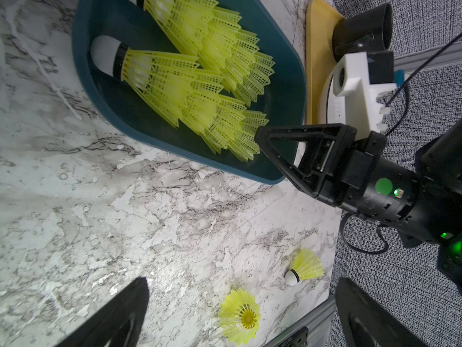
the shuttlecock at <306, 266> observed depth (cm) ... 40.2
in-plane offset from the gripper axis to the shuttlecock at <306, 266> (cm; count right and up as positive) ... (14.3, -24.9)
